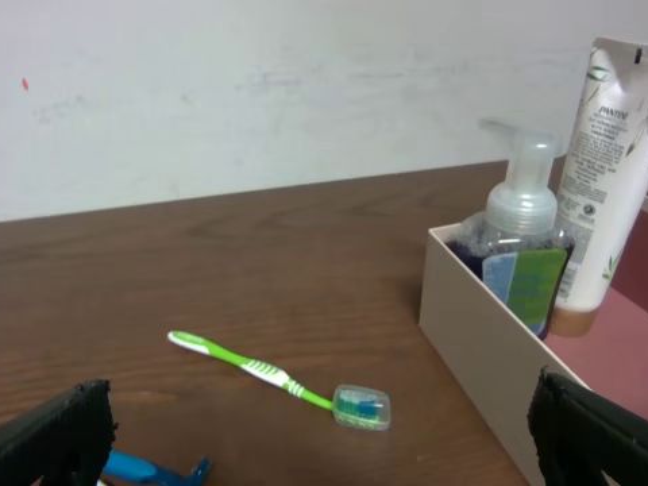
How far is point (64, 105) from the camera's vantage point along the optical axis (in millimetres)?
516

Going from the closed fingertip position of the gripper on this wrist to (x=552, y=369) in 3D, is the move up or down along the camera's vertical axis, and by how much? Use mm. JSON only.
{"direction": "down", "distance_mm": 26}

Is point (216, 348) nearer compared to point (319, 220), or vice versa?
point (216, 348)

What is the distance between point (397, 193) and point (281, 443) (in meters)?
0.39

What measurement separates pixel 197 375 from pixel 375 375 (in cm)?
13.3

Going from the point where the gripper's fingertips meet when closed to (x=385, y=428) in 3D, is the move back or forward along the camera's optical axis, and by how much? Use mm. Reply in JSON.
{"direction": "forward", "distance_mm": 182}

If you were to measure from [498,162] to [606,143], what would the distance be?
41.9cm

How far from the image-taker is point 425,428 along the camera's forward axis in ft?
0.93

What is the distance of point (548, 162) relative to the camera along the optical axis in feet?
0.85

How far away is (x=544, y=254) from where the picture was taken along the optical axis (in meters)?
0.28

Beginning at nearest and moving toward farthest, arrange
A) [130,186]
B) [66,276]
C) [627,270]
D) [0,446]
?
1. [0,446]
2. [627,270]
3. [66,276]
4. [130,186]

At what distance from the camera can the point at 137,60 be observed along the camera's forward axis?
507 millimetres

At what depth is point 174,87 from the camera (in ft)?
1.74

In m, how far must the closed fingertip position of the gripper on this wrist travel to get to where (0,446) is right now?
0.06

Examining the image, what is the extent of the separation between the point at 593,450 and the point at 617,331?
343mm

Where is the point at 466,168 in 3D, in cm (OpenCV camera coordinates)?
(21.4, -11.3, 66.6)

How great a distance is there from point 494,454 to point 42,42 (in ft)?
1.93

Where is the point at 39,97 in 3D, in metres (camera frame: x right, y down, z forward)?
(-0.337, -0.172, 0.505)

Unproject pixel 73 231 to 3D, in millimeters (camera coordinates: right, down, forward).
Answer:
(-311, -14, 532)

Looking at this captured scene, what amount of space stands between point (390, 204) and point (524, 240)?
0.30 metres

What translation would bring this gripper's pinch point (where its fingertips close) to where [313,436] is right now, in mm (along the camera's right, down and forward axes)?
(-3, 90, 184)

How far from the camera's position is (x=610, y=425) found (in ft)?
0.22

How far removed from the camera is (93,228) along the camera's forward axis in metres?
0.54

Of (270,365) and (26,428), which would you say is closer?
(26,428)

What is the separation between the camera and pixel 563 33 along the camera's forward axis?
602 mm

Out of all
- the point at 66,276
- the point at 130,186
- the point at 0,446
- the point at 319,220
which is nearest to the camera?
the point at 0,446

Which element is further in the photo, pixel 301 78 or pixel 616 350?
pixel 301 78
